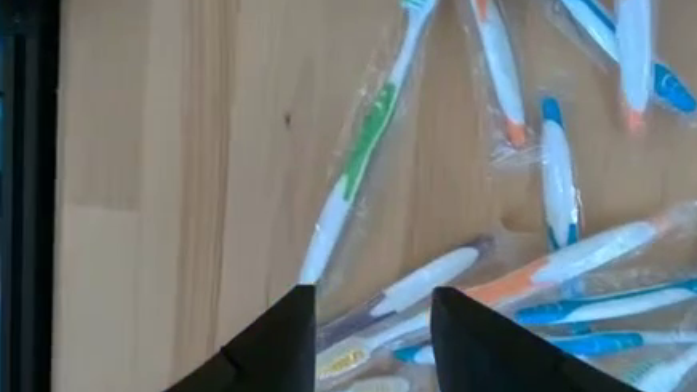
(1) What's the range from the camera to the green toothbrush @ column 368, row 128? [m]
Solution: 0.260
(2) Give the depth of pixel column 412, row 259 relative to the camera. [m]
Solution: 0.265
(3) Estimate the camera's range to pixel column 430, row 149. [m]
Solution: 0.261
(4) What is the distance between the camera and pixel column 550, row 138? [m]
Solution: 0.252
